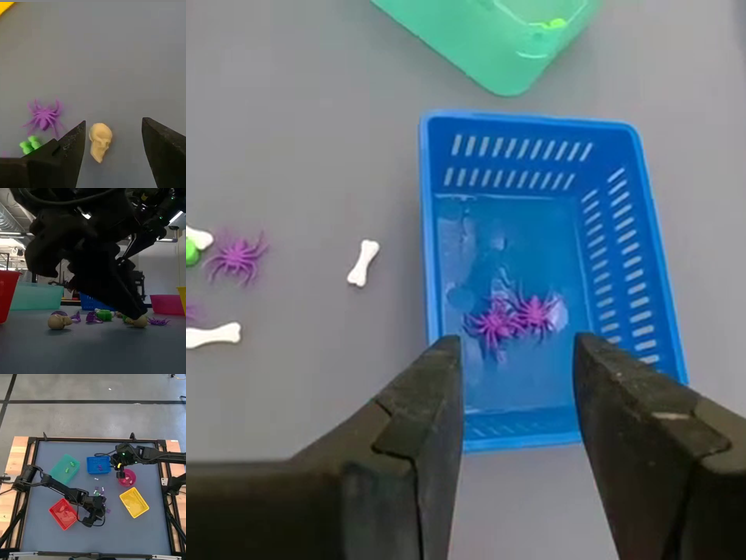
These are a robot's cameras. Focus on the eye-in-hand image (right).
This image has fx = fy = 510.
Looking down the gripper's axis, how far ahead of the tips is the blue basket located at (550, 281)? 16.9 centimeters
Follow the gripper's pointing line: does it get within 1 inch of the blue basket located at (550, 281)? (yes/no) no
